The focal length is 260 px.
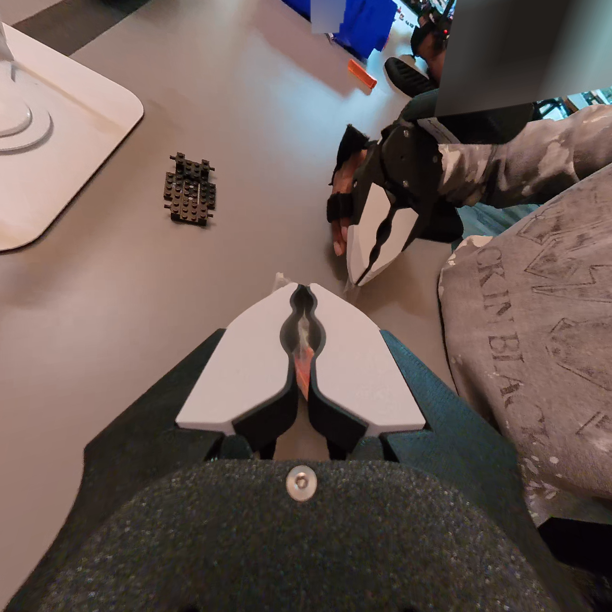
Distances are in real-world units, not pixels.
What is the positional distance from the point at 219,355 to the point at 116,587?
0.051 m

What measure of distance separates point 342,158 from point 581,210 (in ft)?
0.892

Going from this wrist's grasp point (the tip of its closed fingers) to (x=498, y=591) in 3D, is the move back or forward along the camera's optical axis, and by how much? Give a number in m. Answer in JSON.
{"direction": "back", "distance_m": 0.106}

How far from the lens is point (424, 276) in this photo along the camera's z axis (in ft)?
1.297

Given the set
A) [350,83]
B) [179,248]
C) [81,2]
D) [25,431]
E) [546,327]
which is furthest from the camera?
[350,83]

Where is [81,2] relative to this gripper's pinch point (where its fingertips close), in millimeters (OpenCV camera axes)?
(-264, -349, 160)

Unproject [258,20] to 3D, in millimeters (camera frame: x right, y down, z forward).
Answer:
(-85, -518, 467)

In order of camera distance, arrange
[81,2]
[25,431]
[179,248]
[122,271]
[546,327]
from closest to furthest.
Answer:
[25,431]
[122,271]
[179,248]
[546,327]
[81,2]

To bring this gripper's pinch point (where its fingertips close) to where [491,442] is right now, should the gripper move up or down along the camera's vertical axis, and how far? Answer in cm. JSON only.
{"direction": "down", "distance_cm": 4.1}

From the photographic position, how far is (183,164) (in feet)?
0.881

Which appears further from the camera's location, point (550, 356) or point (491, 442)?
point (550, 356)

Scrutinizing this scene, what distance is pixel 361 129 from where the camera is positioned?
0.482 metres

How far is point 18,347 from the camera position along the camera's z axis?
0.563 ft

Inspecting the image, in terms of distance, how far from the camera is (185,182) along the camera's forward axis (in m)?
0.273

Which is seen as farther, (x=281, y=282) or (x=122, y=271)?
(x=281, y=282)

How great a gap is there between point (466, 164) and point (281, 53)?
0.380 metres

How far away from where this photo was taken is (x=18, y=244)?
0.622 ft

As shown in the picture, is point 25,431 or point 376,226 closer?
point 25,431

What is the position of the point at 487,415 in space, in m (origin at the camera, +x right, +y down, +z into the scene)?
(0.210, 0.126, 0.296)

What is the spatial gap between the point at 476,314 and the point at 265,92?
44.3 cm

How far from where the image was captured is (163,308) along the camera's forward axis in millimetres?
220

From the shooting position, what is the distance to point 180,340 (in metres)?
0.216

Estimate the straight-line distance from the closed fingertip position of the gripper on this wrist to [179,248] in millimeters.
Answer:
163

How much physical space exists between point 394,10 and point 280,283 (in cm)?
68.2

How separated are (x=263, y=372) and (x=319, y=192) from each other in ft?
1.117

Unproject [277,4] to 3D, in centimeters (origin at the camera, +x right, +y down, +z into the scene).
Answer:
(-5.8, -62.0, 52.8)

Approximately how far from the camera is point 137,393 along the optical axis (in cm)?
19.0
